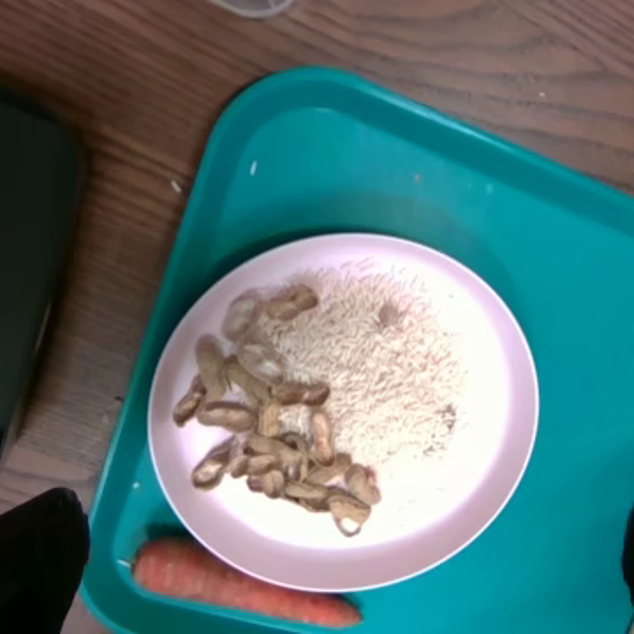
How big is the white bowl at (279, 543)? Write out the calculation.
Real size ≈ 18.5 cm
Opposite edges: (150, 412), (538, 412)
Apparent size = 538 - 150 = 388 px
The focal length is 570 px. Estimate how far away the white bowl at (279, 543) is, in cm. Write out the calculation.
Depth = focal length × real size / apparent size = 570 × 18.5 / 388 = 27.2 cm
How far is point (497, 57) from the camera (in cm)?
25.8
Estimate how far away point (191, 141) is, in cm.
25.1
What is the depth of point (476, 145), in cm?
25.5
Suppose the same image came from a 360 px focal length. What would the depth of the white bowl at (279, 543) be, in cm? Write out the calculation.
Depth = focal length × real size / apparent size = 360 × 18.5 / 388 = 17.2 cm
